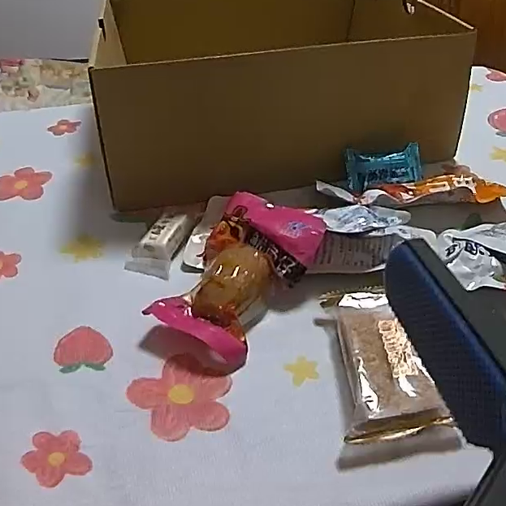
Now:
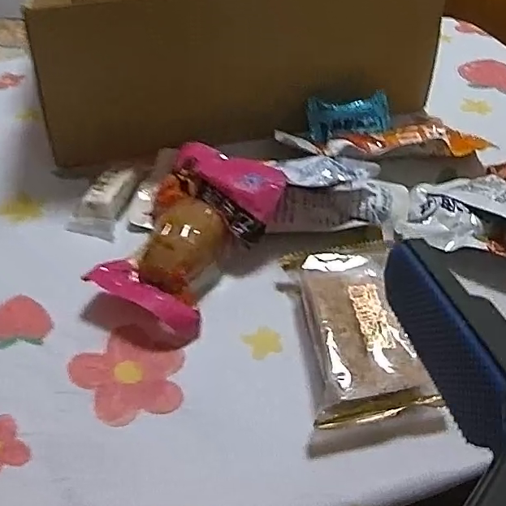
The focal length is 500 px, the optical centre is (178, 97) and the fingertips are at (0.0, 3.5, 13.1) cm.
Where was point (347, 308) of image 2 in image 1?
[376, 340]
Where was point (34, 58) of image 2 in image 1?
[97, 115]
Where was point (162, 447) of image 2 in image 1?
[209, 459]
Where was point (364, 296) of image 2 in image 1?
[392, 329]
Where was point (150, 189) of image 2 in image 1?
[202, 233]
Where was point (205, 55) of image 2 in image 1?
[254, 112]
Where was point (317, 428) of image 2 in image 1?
[347, 443]
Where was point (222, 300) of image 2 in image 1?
[266, 332]
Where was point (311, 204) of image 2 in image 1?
[347, 248]
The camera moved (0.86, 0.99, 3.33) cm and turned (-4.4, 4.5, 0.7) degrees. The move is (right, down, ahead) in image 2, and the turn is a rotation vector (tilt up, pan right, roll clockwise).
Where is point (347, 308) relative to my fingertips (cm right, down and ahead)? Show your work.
In image 1: (376, 340)
Lens distortion: too large to triangulate
Depth by eye ≈ 21.0 cm
Right of the camera ≈ 7.9 cm
Down from the camera ≈ 9.9 cm
From the fingertips = (right, down, depth) − fingertips = (7.9, 9.9, 21.0) − (0.0, 3.5, 13.1) = (7.9, 6.4, 7.9) cm
Would the fingertips close on that exact spot? no
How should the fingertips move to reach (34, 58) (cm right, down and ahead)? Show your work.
In image 1: (97, 115)
Lens distortion: too large to triangulate
Depth by eye ≈ 31.1 cm
Right of the camera ≈ -9.2 cm
Down from the camera ≈ -2.5 cm
From the fingertips = (right, down, depth) − fingertips = (-9.2, -2.5, 31.1) − (0.0, 3.5, 13.1) = (-9.2, -6.0, 18.0) cm
Would the fingertips close on that exact spot? no
